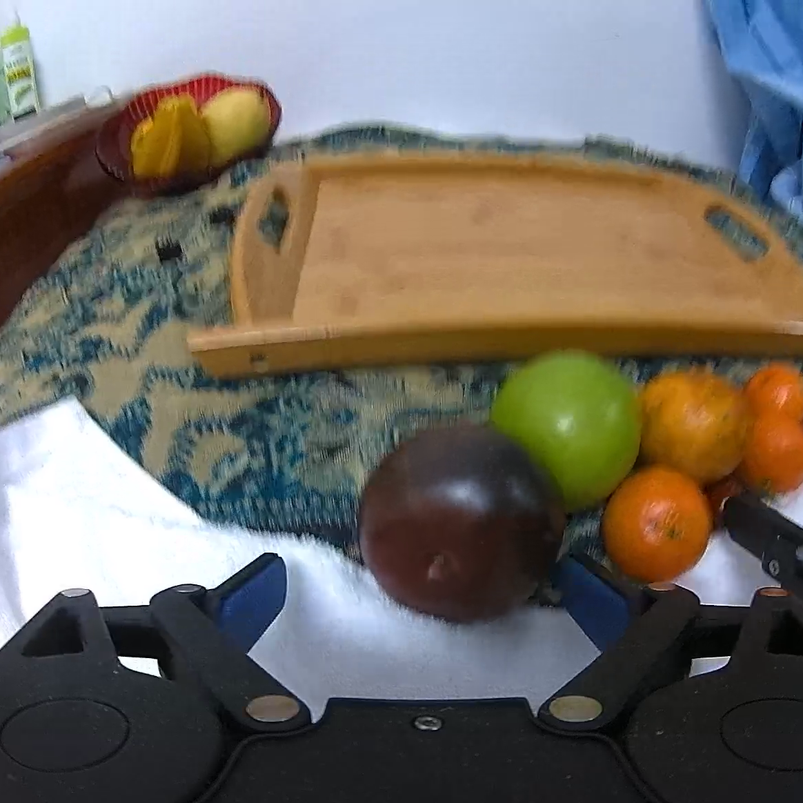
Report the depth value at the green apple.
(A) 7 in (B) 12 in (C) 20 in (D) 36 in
A
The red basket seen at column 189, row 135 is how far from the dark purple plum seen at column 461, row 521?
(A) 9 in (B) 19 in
B
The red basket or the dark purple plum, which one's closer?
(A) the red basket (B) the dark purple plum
B
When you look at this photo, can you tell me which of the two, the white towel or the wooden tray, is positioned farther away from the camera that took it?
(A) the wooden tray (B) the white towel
A
